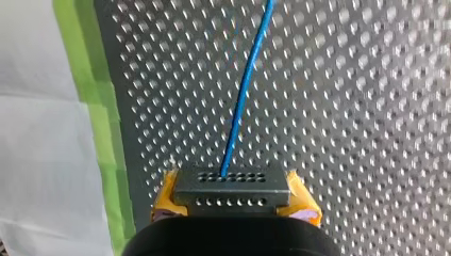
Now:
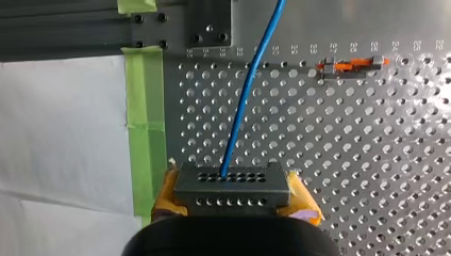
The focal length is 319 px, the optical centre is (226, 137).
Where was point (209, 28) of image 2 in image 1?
out of view
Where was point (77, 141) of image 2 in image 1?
[4, 22]
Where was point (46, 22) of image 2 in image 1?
out of view
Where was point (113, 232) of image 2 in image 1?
[63, 121]
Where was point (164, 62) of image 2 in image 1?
out of view
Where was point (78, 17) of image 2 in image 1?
out of view
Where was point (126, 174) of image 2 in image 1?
[61, 55]
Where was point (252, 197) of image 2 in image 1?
moved
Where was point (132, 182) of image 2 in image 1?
[70, 65]
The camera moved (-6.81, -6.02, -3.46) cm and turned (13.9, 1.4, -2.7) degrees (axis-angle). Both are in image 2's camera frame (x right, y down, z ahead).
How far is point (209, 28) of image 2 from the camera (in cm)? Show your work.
Same point in image 1: out of view, so can't triangulate
Depth by eye ≈ 36.2 cm
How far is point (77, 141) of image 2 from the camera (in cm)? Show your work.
Same point in image 1: (4, 22)
Lens distortion: small
With the camera's turn undone = (4, 22) rotated by (-13.9, -1.4, 2.7) degrees = (9, 93)
Parallax in x = 9 - 77 = -68 px
Pixels from centre = 9 - 226 = -217 px
Depth = (focal length * move right - pixels from centre * move ahead) / parallax = (319 * (-6.81) - (-217) * (-3.46)) / (-68) = (-2172.39 - 750.82) / (-68) = -2923.21 / (-68) = 43.0 cm
